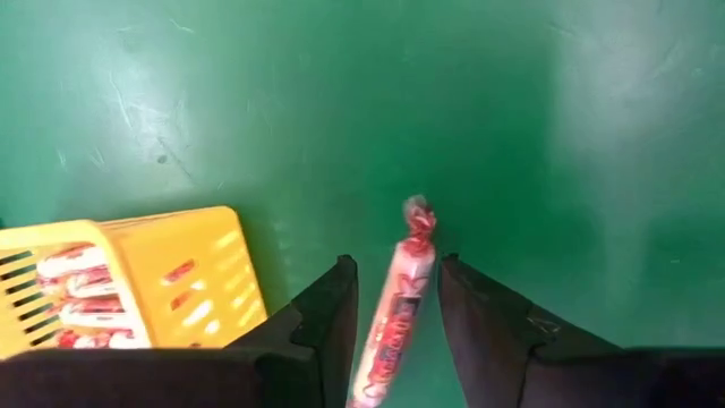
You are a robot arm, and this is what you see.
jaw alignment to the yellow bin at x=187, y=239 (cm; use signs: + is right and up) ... (-6.1, 1.1)
